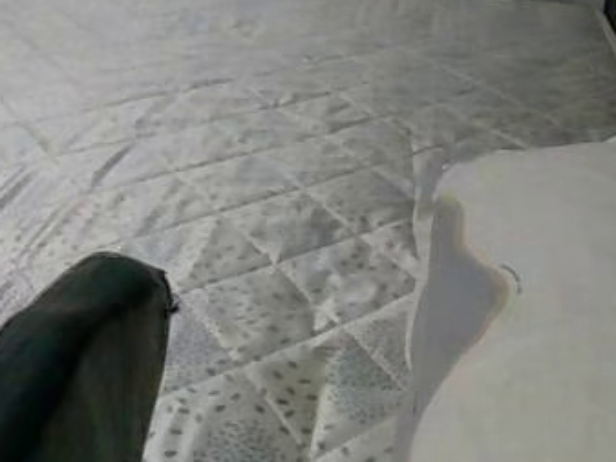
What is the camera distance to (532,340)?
1.305 ft

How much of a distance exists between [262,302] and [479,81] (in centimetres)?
56.3

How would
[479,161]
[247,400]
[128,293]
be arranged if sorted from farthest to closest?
[479,161], [247,400], [128,293]

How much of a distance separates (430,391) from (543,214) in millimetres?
152

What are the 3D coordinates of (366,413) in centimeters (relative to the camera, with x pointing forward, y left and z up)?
(55.9, -4.4, -13.7)

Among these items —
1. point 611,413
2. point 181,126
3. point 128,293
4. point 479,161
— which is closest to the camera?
point 128,293

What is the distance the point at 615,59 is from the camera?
3.710 feet

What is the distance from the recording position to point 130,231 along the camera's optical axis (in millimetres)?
733

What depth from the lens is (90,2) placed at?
127.8 cm

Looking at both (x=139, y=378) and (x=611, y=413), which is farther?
(x=611, y=413)

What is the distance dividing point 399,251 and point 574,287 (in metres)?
0.309

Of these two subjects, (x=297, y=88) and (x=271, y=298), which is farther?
(x=297, y=88)

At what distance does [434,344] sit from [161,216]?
1.225 ft

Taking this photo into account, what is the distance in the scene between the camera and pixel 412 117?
3.138ft

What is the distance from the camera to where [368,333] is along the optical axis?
62.8cm

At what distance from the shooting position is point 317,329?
62.7cm

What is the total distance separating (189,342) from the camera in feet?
1.995

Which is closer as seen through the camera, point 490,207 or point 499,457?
point 499,457

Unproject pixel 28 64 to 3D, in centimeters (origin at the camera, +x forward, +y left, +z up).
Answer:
(106.1, 38.6, 23.0)

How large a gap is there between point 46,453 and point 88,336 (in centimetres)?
1.3

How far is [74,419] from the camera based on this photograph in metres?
0.072

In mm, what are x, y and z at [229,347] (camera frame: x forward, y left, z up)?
(606, 63, -94)

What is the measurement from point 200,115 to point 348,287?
1.232ft
